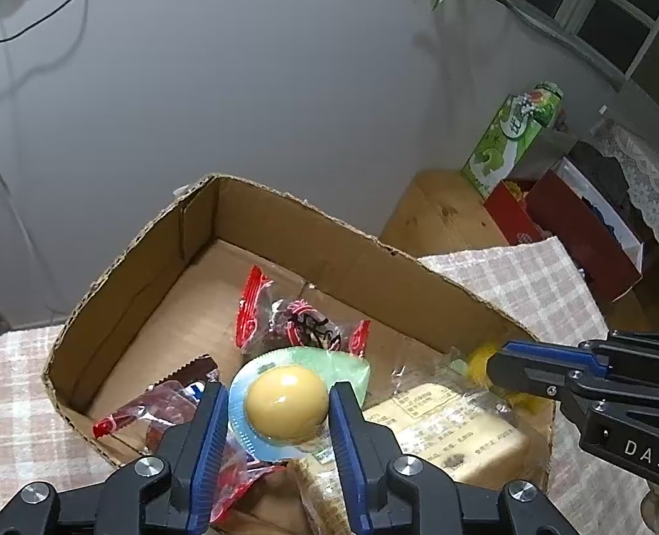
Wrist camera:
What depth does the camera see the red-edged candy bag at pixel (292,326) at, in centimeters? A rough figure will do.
21cm
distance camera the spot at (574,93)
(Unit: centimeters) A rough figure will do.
80cm
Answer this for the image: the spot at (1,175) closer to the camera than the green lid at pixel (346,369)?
nope
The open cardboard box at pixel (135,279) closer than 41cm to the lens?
yep
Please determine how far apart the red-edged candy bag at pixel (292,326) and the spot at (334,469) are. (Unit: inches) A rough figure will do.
3in
